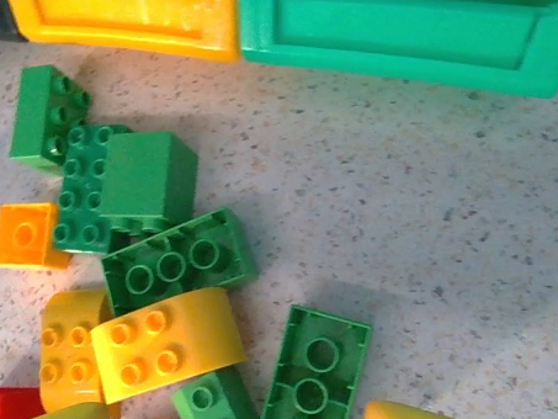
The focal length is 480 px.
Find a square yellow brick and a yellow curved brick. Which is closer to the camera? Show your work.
Square yellow brick: at (25, 224), depth ≈ 23.9 cm
Yellow curved brick: at (184, 335), depth ≈ 18.5 cm
Depths: 18.5 < 23.9
Closer to the camera: yellow curved brick
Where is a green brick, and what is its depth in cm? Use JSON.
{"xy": [214, 406], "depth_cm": 18.7}
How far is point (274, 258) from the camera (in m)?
0.22
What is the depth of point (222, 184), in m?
0.23
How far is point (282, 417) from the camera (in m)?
0.19
